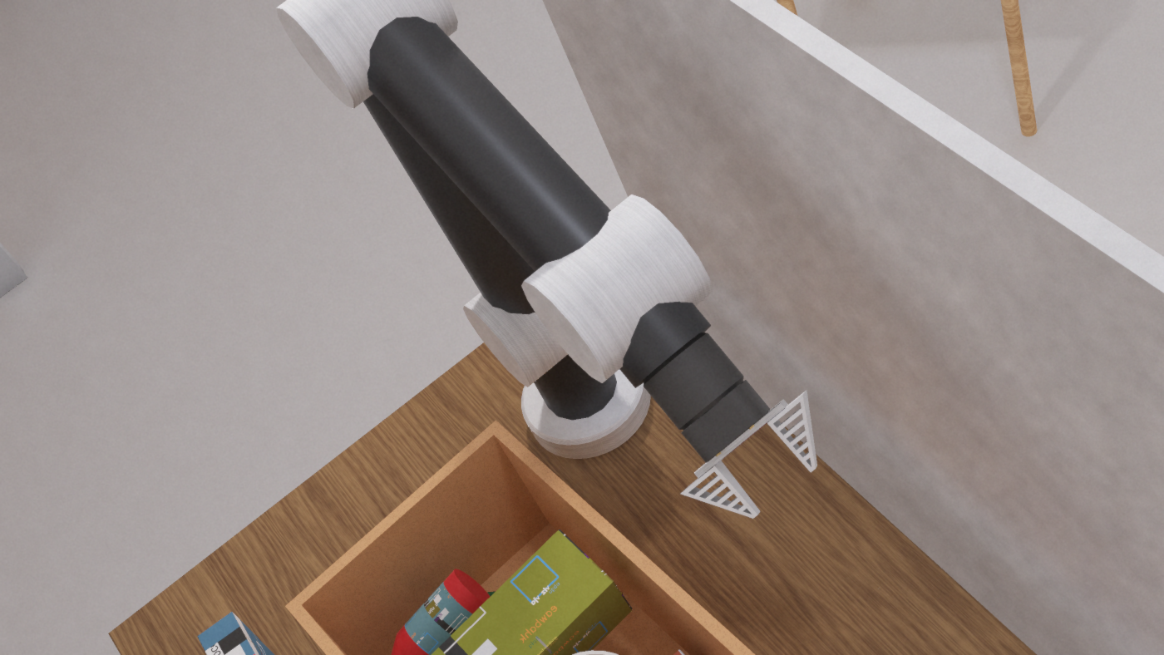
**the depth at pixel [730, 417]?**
1.30m

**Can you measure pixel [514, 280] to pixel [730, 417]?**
0.36m

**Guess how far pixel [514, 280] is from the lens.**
1.59m

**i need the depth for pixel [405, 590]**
1.64m

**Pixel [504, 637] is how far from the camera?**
1.47m

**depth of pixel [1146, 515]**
1.26m

